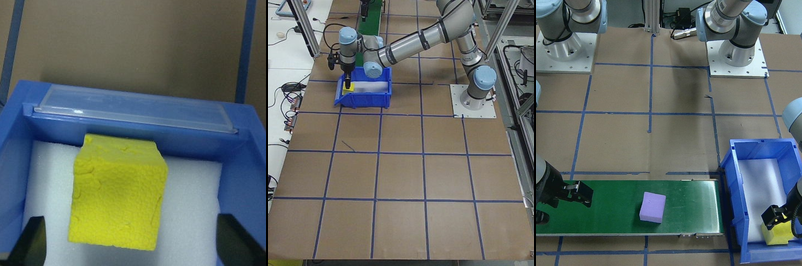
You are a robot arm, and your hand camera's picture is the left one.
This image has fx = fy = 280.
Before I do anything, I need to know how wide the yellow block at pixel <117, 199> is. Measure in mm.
57
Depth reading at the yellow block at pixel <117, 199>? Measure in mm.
178
